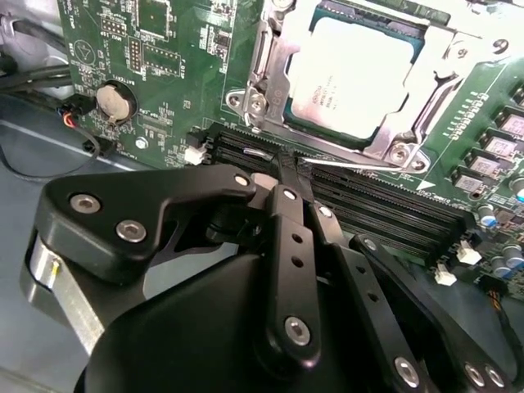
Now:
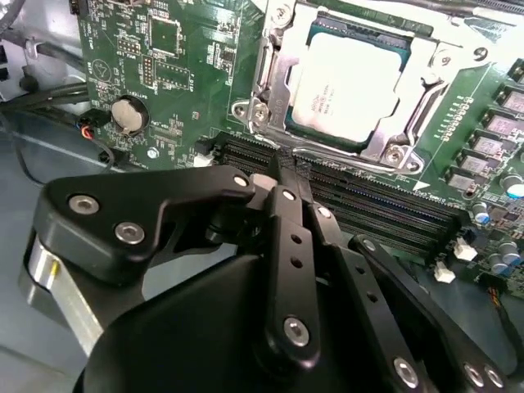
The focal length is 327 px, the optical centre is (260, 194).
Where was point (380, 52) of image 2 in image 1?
[390, 42]
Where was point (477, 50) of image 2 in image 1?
[497, 42]
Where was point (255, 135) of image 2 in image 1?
[250, 127]
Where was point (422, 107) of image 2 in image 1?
[432, 103]
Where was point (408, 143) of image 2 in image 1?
[414, 141]
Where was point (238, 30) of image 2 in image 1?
[234, 12]
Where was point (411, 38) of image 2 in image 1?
[426, 27]
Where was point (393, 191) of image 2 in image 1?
[395, 191]
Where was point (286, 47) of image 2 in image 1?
[287, 33]
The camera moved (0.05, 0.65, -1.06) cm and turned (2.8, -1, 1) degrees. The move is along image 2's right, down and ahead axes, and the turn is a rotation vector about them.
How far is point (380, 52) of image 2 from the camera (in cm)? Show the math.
Match in image 1: (390, 42)
Lens distortion: small
With the camera's turn undone = (390, 42) rotated by (-2.8, 1, -1) degrees = (391, 58)
Disparity in x = 391 - 380 = 11 px
Pixels from centre = 391 - 260 = 131 px
Depth = (focal length * move right - pixels from centre * move ahead) / disparity = (327 * 0.05 - 131 * (-1.06)) / 11 = (16.35 - (-138.86)) / 11 = 155.21 / 11 = 14.1 cm
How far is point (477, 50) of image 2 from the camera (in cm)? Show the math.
Match in image 1: (497, 42)
Lens distortion: small
With the camera's turn undone = (497, 42) rotated by (-2.8, 1, -1) degrees = (498, 55)
Disparity in x = 498 - 477 = 21 px
Pixels from centre = 498 - 260 = 238 px
Depth = (focal length * move right - pixels from centre * move ahead) / disparity = (327 * 0.05 - 238 * (-1.06)) / 21 = (16.35 - (-252.28)) / 21 = 268.63 / 21 = 12.8 cm
